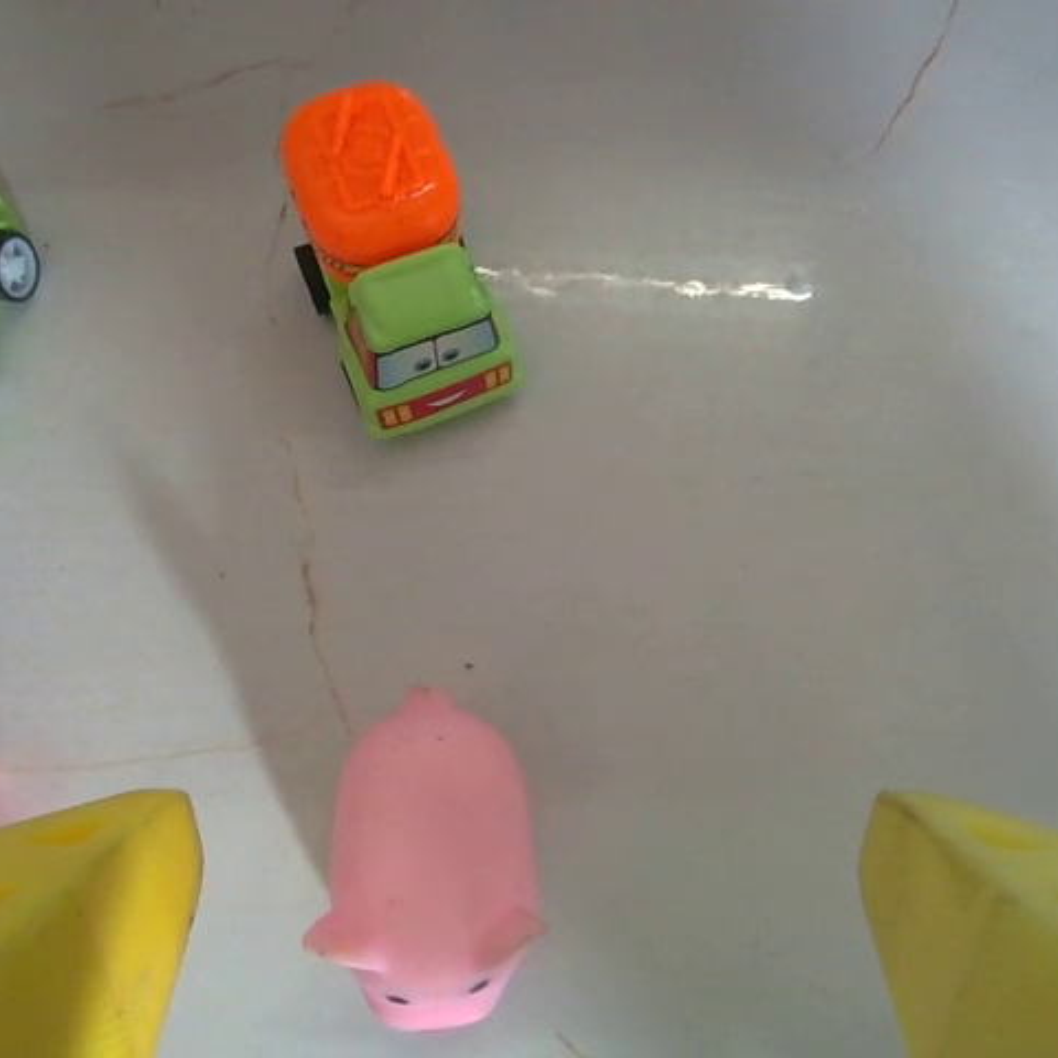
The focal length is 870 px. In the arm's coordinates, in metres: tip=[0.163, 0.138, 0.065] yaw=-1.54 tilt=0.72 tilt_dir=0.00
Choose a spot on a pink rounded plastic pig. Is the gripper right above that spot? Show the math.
Pink rounded plastic pig: pixel (430, 920)
Going straight down, the gripper lands at: (527, 817)
Offset right in the image: about -0.013 m
Offset up in the image: about -0.013 m
Image right, in the arm's axes = (cos(yaw), sin(yaw)) = (cos(-1.54), sin(-1.54)) = (0.031, -1.000)
Image up, in the arm's axes = (-sin(yaw), cos(yaw)) = (1.000, 0.031)
Move = offset right * image right + offset up * image up = -0.013 * (0.031, -1.000) + (-0.013) * (1.000, 0.031) = (-0.013, 0.013) m
Target = tip + move = (0.163, 0.138) + (-0.013, 0.013) = (0.150, 0.151) m
Distance to move = sqrt((-0.013)^2 + 0.013^2) = 0.018 m
Lined up (within 0.02 m)? 0.018 < 0.02, so yes
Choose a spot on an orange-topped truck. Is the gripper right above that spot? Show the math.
Orange-topped truck: pixel (426, 342)
Going straight down, the gripper lands at: (527, 817)
Offset right in the image: about -0.017 m
Offset up in the image: about 0.073 m
Image right, in the arm's axes = (cos(yaw), sin(yaw)) = (cos(-1.54), sin(-1.54)) = (0.031, -1.000)
Image up, in the arm's axes = (-sin(yaw), cos(yaw)) = (1.000, 0.031)
Move = offset right * image right + offset up * image up = -0.017 * (0.031, -1.000) + 0.073 * (1.000, 0.031) = (0.072, 0.019) m
Target = tip + move = (0.163, 0.138) + (0.072, 0.019) = (0.235, 0.157) m
Distance to move = sqrt(0.072^2 + 0.019^2) = 0.074 m
Lined up (within 0.02 m)? 0.074 >= 0.02, so no
